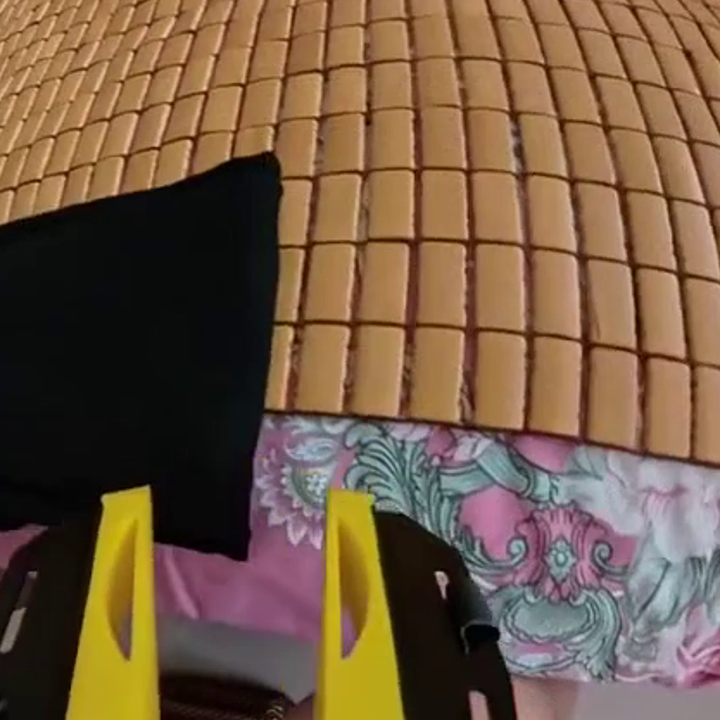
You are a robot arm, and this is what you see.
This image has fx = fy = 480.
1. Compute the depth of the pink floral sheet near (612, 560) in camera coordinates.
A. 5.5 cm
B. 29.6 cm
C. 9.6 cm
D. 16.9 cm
D. 16.9 cm
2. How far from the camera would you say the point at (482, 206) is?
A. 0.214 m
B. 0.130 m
A. 0.214 m
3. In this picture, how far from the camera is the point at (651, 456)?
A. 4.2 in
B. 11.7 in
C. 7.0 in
C. 7.0 in
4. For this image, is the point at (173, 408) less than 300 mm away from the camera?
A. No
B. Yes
B. Yes
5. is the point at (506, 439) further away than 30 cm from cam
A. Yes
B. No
B. No
